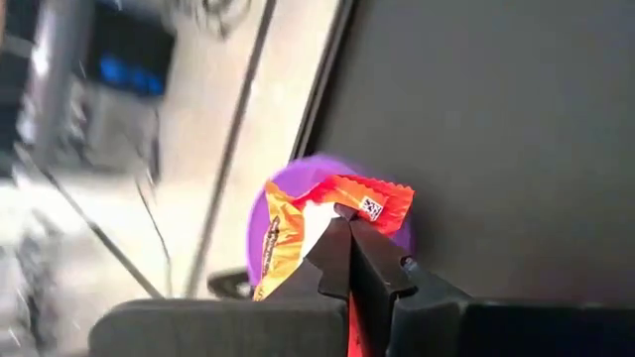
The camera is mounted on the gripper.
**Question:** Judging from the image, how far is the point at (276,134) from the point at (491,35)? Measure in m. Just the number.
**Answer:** 1.3

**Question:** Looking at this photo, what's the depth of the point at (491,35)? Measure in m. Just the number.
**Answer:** 0.3

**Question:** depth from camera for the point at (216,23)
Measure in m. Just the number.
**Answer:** 1.9

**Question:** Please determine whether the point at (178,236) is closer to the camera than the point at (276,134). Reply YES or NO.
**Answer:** NO.

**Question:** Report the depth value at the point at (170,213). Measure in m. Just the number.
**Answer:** 2.1

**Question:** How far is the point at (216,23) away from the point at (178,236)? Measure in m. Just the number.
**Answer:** 1.3

